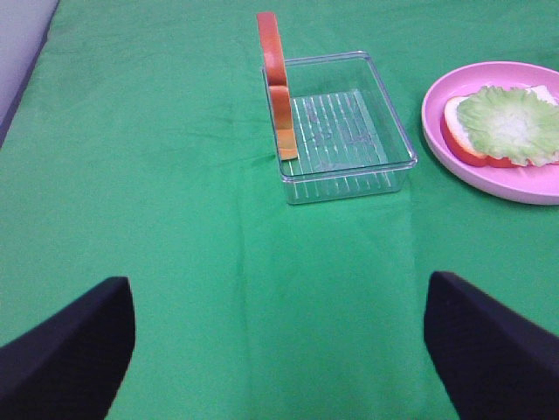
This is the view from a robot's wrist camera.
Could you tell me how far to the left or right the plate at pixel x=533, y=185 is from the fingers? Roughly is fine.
Right 0.26 m
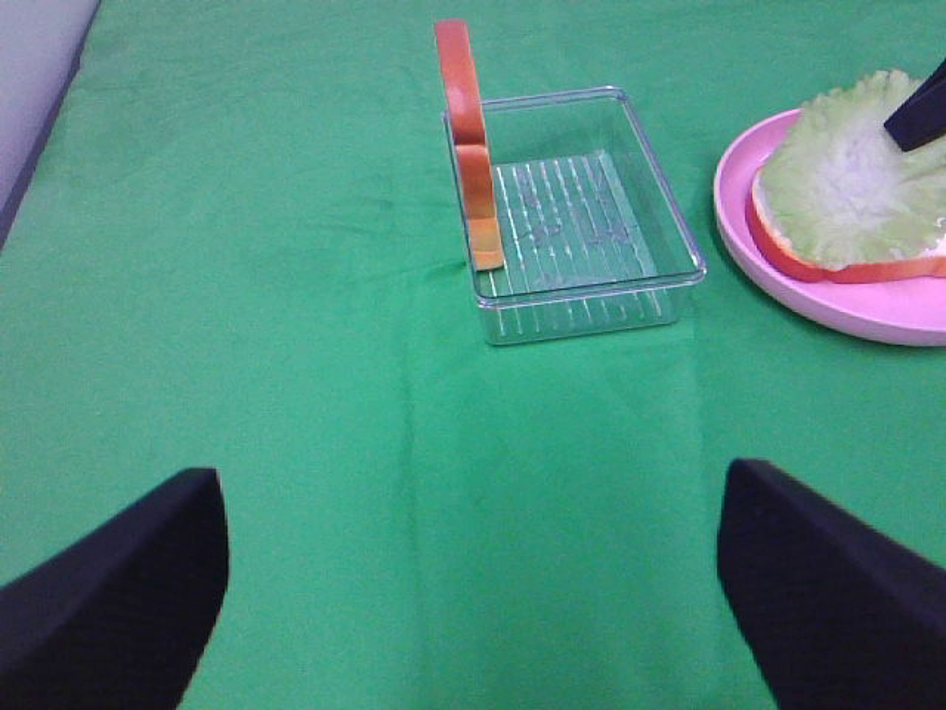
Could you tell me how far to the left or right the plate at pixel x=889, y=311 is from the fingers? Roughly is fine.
Right 0.26 m
